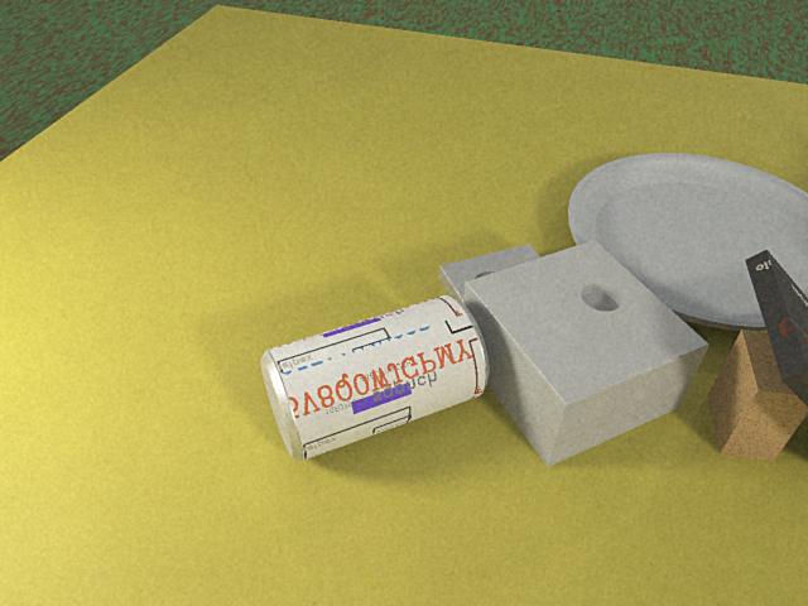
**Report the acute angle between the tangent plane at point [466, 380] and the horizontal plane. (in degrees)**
about 76 degrees

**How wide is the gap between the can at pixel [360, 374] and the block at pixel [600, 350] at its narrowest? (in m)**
about 0.012 m

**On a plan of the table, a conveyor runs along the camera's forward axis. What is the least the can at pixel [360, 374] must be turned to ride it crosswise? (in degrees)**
about 24 degrees

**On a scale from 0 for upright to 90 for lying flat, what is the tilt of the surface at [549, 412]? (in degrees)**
about 0 degrees

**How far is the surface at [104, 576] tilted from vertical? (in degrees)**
about 90 degrees

